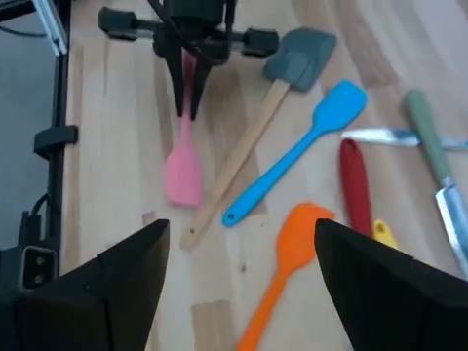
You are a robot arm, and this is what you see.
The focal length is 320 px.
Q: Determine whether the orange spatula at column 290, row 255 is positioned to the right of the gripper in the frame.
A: yep
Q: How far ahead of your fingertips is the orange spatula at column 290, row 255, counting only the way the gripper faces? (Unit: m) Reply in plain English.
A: Ignoring sideways offset, the orange spatula at column 290, row 255 is ahead of the fingertips along the gripper's pointing direction by 0.155 meters.
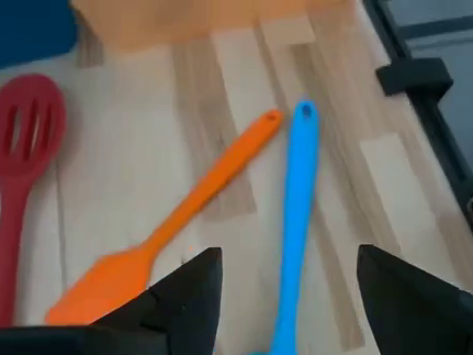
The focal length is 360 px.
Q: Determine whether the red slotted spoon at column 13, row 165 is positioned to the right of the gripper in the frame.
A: nope
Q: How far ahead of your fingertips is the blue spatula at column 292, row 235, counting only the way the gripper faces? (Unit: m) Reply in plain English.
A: Ignoring sideways offset, the blue spatula at column 292, row 235 is ahead of the fingertips along the gripper's pointing direction by 0.108 meters.
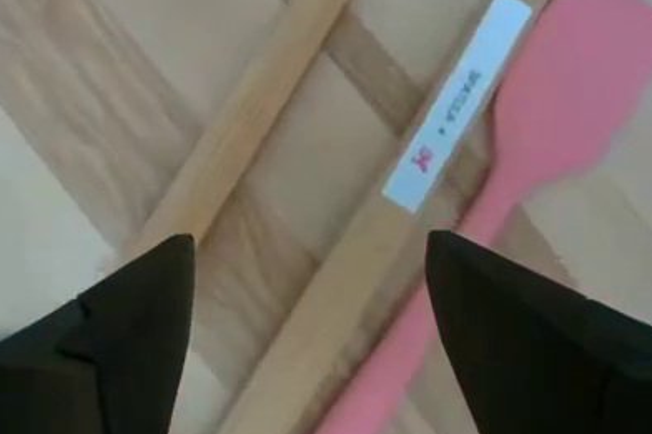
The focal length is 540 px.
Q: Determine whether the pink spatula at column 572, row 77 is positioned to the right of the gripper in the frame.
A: yep
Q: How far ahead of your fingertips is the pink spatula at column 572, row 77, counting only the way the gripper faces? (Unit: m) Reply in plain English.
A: Ignoring sideways offset, the pink spatula at column 572, row 77 is ahead of the fingertips along the gripper's pointing direction by 0.069 meters.
